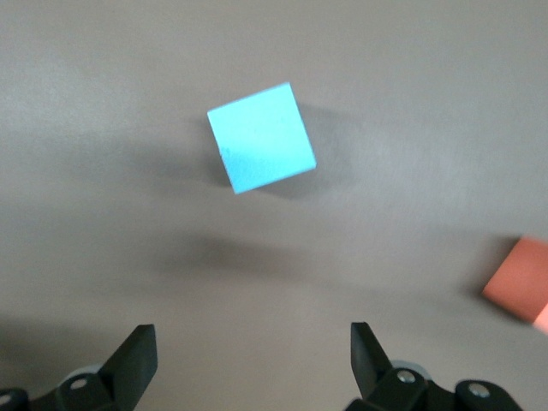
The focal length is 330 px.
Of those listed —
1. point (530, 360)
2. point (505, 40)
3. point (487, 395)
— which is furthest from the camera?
point (530, 360)

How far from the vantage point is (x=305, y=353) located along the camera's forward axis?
30.3cm

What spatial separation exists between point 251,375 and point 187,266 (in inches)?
4.65

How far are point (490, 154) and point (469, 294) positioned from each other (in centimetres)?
12.3

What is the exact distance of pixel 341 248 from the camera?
0.29 m

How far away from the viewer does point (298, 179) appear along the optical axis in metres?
0.29

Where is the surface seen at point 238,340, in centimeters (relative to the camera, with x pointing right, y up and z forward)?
(-3.4, -12.3, 30.4)

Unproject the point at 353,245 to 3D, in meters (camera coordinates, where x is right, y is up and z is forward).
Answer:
(0.068, -0.034, 0.290)

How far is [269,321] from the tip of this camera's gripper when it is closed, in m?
0.14

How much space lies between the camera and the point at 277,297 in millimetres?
298

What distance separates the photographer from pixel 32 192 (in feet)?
0.97

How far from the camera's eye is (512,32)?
0.27 meters

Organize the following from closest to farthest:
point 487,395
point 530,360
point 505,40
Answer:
point 487,395 < point 505,40 < point 530,360

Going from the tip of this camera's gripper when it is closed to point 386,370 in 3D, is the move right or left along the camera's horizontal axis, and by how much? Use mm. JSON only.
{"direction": "right", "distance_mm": 49}

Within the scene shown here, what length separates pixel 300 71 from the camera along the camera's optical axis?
0.28 metres

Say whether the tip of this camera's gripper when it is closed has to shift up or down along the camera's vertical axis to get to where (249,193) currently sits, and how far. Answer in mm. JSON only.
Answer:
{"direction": "up", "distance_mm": 71}

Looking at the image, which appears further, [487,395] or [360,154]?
[360,154]

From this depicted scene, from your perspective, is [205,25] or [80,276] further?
[80,276]

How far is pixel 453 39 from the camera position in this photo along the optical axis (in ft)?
0.88

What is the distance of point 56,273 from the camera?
30.3 centimetres

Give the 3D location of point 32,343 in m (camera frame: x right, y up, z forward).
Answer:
(-0.232, -0.130, 0.312)

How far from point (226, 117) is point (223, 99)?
0.07 metres

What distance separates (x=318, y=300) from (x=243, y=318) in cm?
6.9

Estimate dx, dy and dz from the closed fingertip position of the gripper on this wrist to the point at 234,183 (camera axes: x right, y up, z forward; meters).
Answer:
(-0.018, 0.076, 0.064)

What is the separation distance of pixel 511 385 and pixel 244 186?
30.4 cm

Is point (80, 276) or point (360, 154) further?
point (80, 276)

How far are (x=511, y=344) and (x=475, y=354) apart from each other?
0.03 m
